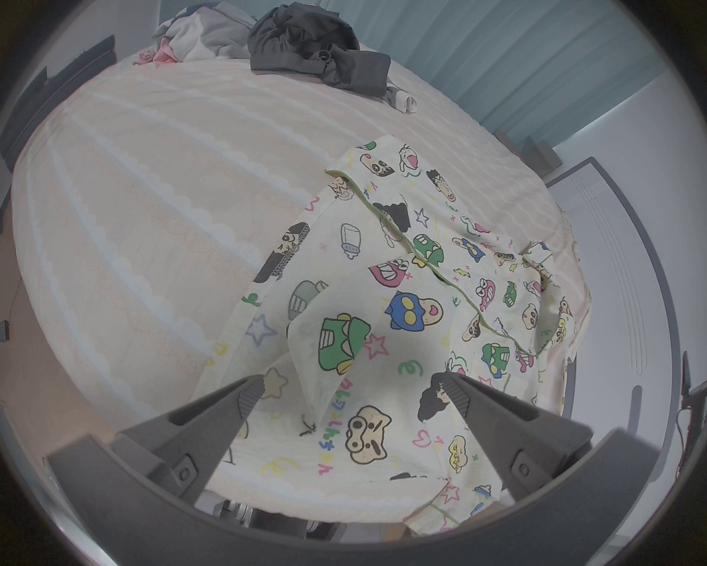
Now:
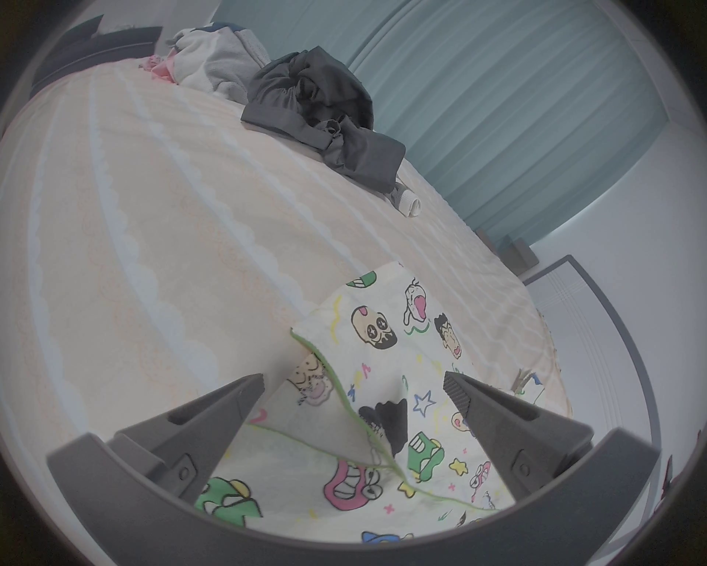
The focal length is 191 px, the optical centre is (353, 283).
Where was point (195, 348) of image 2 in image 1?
[274, 176]
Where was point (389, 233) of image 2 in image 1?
[387, 123]
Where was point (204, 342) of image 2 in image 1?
[279, 173]
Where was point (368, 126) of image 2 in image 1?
[354, 47]
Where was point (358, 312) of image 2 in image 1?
[364, 157]
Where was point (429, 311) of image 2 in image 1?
[423, 166]
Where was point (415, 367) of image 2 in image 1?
[410, 191]
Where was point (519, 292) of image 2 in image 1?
[532, 181]
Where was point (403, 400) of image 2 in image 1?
[402, 206]
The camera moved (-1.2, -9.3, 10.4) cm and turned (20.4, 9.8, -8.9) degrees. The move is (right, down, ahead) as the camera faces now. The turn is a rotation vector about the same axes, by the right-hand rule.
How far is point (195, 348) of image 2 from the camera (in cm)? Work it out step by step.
Match in image 1: (274, 176)
Lens distortion: too large to triangulate
Depth ≈ 8.2 cm
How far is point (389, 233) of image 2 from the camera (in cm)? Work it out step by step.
Match in image 1: (387, 123)
Lens distortion: too large to triangulate
Depth ≈ 27.9 cm
